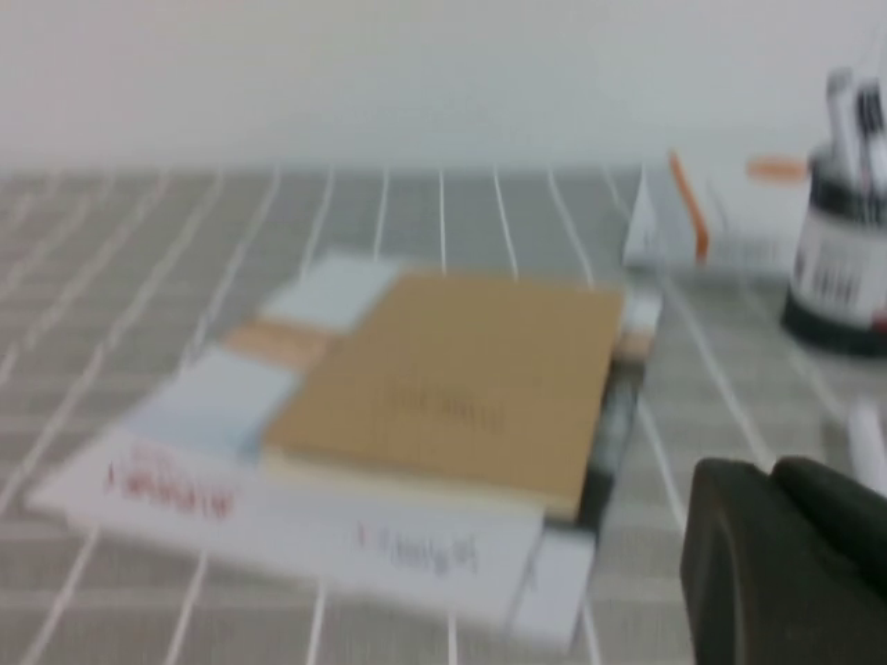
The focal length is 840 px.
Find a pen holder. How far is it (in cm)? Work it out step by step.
Location: (836, 304)
Edges: (834, 161), (834, 351)
Size in the image = 351 - 161 = 190 px
Actual size ~ 10.5 cm
Distance = focal length * actual size / size in the image = 840 * 10.5 / 190 = 46.4 cm
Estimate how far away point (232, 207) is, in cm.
70.2
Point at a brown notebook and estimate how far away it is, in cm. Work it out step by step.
Location: (466, 381)
Edges: (336, 350), (598, 405)
Size in the image = sqrt((598 - 336)**2 + (405 - 350)**2) = 268 px
Actual size ~ 14.2 cm
Distance = focal length * actual size / size in the image = 840 * 14.2 / 268 = 44.5 cm
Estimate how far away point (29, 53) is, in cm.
74.0
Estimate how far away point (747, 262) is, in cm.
56.6
